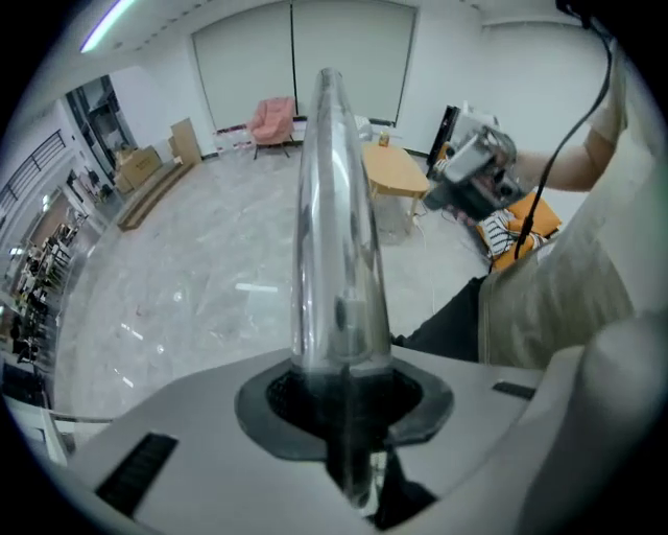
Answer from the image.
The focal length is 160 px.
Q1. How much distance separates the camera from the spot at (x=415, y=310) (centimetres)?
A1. 98.2

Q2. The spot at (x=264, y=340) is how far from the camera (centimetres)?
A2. 88.0

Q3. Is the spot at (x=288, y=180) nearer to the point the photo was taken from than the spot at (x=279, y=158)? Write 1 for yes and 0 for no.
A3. 1

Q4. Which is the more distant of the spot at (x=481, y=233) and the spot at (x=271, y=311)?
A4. spot at (x=481, y=233)

